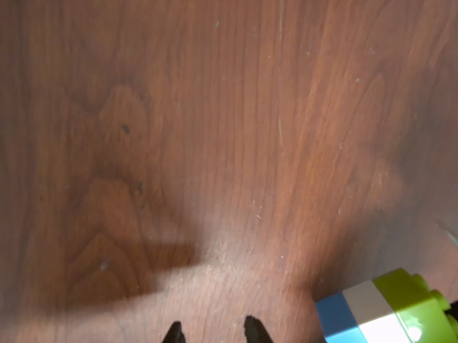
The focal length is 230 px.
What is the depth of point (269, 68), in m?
0.104
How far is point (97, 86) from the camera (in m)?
0.082
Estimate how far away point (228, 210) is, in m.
0.114
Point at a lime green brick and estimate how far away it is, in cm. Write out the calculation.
Position in the image: (420, 305)
Endpoints: (403, 326), (446, 300)
Size in the image = √((446 - 403)² + (326 - 300)²) = 50 px
Actual size ≈ 2.8 cm
Distance from the camera = focal length · actual size / size in the image = 230 · 2.8 / 50 = 12.9 cm
